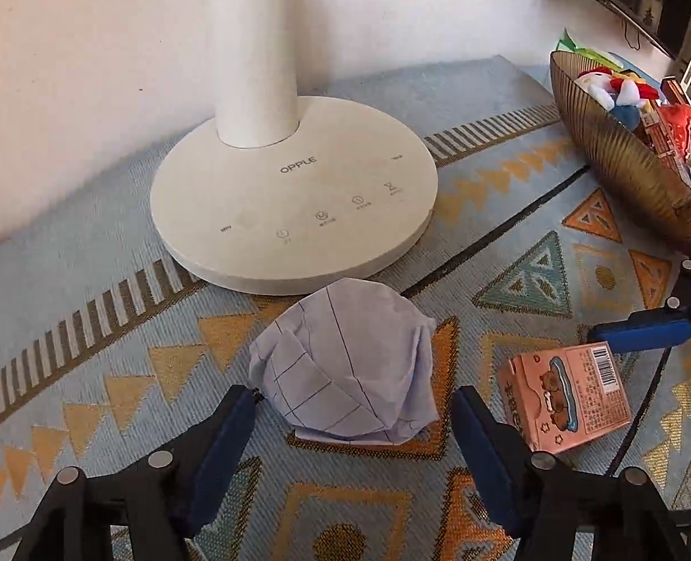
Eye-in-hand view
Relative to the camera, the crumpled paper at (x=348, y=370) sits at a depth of 10.1 centimeters.
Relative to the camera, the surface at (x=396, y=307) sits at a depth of 11.5 centimeters.
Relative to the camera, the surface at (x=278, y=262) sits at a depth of 13.9 centimeters.
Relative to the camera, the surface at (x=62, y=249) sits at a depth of 15.8 centimeters.
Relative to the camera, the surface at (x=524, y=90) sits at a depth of 30.8 centimeters.
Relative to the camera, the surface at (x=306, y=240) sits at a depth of 14.6 centimeters.
